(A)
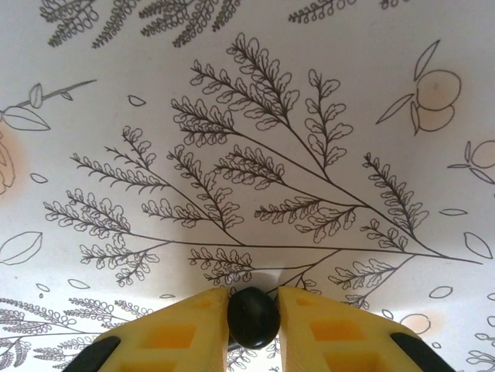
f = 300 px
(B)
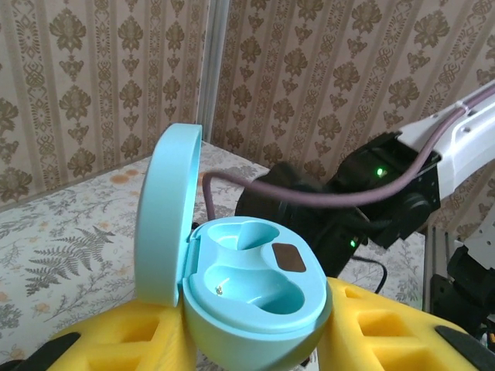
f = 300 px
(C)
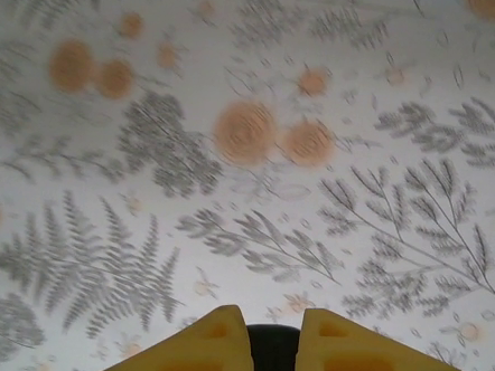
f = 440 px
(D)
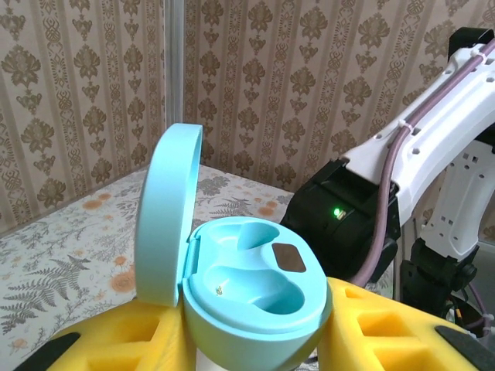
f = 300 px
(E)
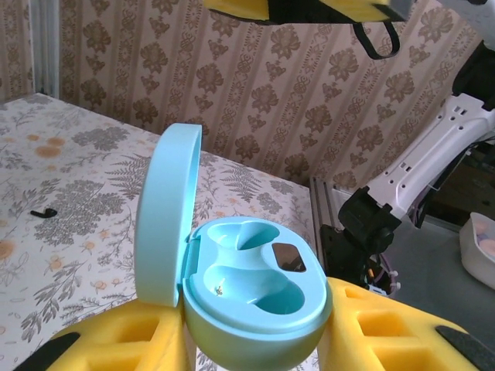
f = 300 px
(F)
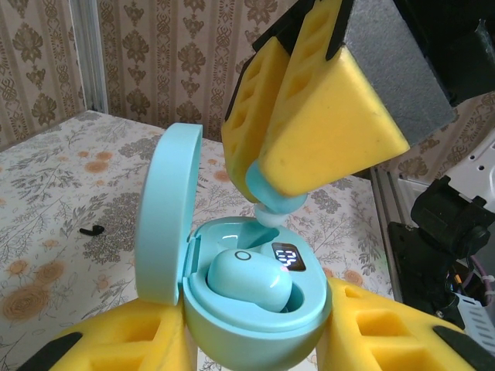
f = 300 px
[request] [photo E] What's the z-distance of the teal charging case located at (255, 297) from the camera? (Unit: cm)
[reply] The teal charging case located at (255, 297) appears at a camera distance of 8.1 centimeters.
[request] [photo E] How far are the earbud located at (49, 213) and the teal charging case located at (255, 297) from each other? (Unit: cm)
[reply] The distance from the earbud located at (49, 213) to the teal charging case located at (255, 297) is 45.1 centimeters.
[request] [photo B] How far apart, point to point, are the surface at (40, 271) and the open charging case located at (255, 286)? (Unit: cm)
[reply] The estimated distance from the open charging case located at (255, 286) to the surface at (40, 271) is 48.8 centimeters.
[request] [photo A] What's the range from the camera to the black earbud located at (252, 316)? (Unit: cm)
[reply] The z-distance from the camera to the black earbud located at (252, 316) is 8.7 centimeters.
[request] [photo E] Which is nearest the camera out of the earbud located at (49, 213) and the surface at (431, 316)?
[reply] Looking at the earbud located at (49, 213) and the surface at (431, 316), the camera sits closer to the surface at (431, 316).
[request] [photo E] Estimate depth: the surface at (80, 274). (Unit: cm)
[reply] The camera sees the surface at (80, 274) at a depth of 37.5 centimeters.
